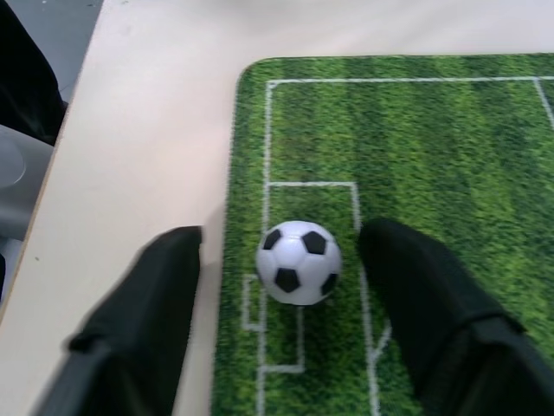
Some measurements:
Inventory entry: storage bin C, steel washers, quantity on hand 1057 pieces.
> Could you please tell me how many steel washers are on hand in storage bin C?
1057 pieces
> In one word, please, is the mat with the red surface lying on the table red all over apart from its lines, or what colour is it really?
Green
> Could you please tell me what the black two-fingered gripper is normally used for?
It is normally used for grasping and holding objects.
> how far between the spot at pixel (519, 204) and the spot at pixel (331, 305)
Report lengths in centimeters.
Around 7.1cm
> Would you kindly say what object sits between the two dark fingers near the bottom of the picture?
It is a small black and white toy soccer ball.
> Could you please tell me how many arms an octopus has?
Eight arms
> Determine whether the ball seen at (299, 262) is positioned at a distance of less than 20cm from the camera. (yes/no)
Yes
